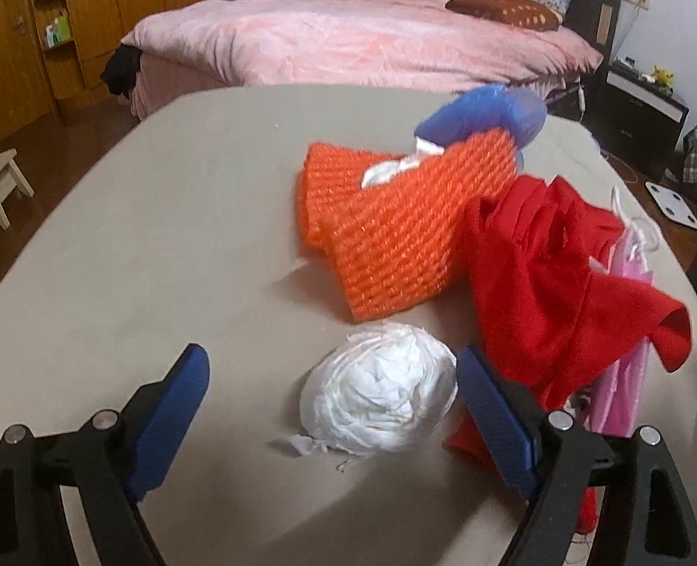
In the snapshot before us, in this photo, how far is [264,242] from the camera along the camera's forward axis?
213 mm

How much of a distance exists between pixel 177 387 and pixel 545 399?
4.58 inches

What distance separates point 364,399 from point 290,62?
1.814ft

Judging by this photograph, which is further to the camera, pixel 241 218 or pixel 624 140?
pixel 624 140

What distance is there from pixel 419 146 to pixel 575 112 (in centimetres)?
168.4

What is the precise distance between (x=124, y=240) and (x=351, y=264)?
174 millimetres

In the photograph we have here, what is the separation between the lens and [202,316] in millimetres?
176

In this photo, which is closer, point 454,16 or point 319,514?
point 319,514

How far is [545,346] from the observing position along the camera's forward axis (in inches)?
4.40

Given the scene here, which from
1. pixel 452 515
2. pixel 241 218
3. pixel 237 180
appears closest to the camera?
pixel 452 515

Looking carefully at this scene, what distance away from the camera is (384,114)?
1.117 ft

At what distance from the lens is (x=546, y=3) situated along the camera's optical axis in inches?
48.54

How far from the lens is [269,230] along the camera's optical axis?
220mm

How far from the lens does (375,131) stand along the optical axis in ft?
1.028

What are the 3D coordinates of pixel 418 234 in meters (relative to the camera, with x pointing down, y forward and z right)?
(-0.021, 0.152, 0.031)

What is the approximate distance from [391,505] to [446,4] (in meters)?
1.897

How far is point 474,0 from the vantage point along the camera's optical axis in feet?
3.889

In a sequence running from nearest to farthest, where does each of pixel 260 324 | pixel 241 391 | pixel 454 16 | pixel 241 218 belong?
pixel 241 391 < pixel 260 324 < pixel 241 218 < pixel 454 16

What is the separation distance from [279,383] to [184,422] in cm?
6.7

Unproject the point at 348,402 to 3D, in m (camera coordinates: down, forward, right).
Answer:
(0.040, 0.114, 0.000)

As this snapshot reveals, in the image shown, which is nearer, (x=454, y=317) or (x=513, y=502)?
(x=513, y=502)

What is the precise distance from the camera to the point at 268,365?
0.159 meters

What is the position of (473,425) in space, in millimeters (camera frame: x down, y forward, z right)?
(61, 135, 53)
